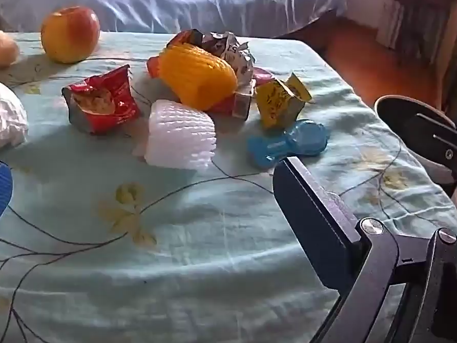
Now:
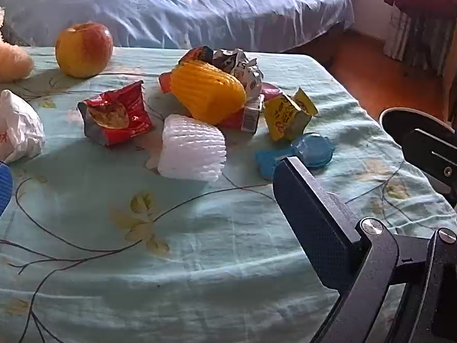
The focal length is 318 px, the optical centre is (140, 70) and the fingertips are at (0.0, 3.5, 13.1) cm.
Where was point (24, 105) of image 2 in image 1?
[6, 92]
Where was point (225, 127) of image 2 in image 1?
[215, 113]
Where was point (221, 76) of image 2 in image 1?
[211, 59]
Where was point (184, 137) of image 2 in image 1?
[171, 123]
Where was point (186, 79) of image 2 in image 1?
[174, 63]
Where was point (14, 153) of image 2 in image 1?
out of view
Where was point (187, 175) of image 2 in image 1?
[176, 164]
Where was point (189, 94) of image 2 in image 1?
[178, 78]
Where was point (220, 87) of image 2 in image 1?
[210, 72]
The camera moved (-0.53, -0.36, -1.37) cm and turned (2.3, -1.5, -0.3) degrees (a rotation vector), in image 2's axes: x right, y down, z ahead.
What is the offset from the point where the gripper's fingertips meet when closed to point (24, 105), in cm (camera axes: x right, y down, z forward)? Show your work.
Same point in image 1: (6, 92)
Lens distortion: small
Corrected for the turn = (6, 92) rotated by (-2.3, 1.5, 0.3) degrees = (15, 104)
Disparity in x = 15 - 24 = -9 px, too small to triangulate
Depth ≈ 30.5 cm
Right of the camera ≈ -11.8 cm
Down from the camera ≈ 3.6 cm
Offset = (right, down, depth) - fingertips = (-11.8, 3.6, 30.5) - (0.0, 3.5, 13.1) = (-11.8, 0.1, 17.4) cm
Would the fingertips close on that exact spot? no
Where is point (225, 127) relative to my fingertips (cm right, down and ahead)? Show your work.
Same point in image 1: (215, 113)
Lens distortion: small
Corrected for the turn = (215, 113) rotated by (-2.3, 1.5, 0.3) degrees = (224, 127)
Disparity in x = 224 - 225 = -1 px, too small to triangulate
Depth ≈ 36.4 cm
Right of the camera ≈ 10.1 cm
Down from the camera ≈ 6.9 cm
Offset = (right, down, depth) - fingertips = (10.1, 6.9, 36.4) - (0.0, 3.5, 13.1) = (10.1, 3.4, 23.3) cm
Would the fingertips close on that exact spot? no
